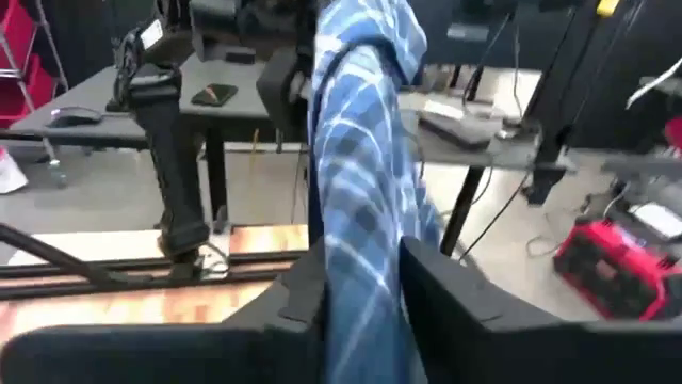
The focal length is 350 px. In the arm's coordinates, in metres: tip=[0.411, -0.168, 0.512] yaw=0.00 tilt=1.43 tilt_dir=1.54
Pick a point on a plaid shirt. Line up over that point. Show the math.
Plaid shirt: pixel (368, 192)
Spot straight below the gripper: (370, 250)
Gap right in the picture ≈ -0.006 m
Gap up in the picture ≈ -0.007 m (measured in the arm's xy plane; from this camera angle, the point appears above the landing spot)
Picture right, in the arm's axes = (cos(yaw), sin(yaw)) = (cos(0.00), sin(0.00)) = (1.000, 0.000)
Picture up, in the arm's axes = (-sin(yaw), cos(yaw)) = (0.000, 1.000)
Move = gap right × picture right + gap up × picture up = -0.006 × (1.000, 0.000) + (-0.007) × (0.000, 1.000) = (-0.006, -0.007) m
Goal = tip + move = (0.411, -0.168) + (-0.006, -0.007) = (0.405, -0.175) m
Distance to move = √((-0.006)² + (-0.007)²) = 0.009 m
Lined up to begin with (within 0.02 m)? 0.009 < 0.02, so yes
